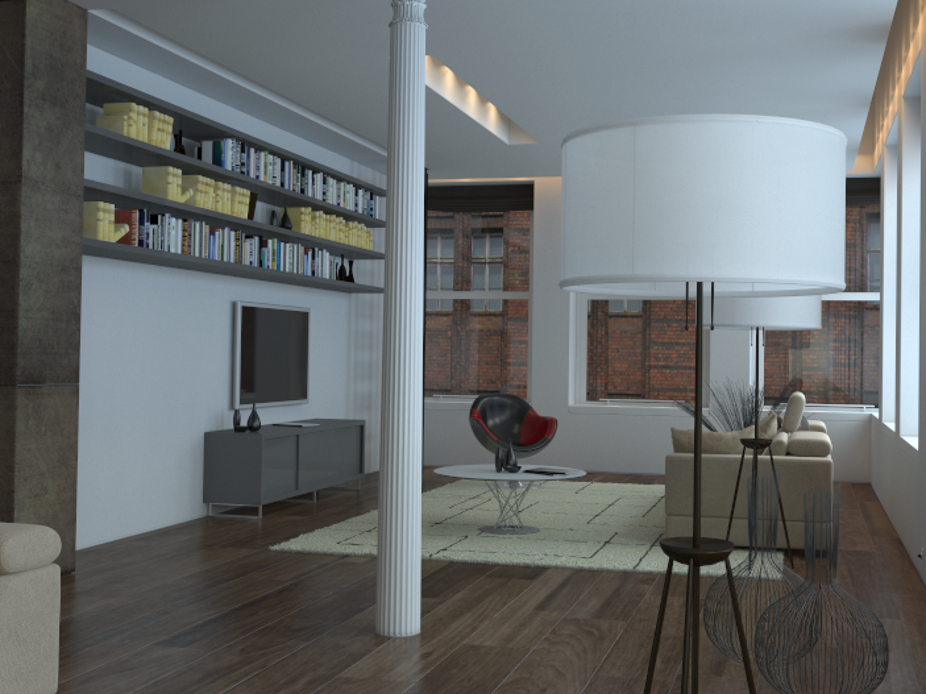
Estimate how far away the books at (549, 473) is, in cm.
773.3
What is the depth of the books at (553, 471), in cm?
775.0
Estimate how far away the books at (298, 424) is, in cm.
927.6
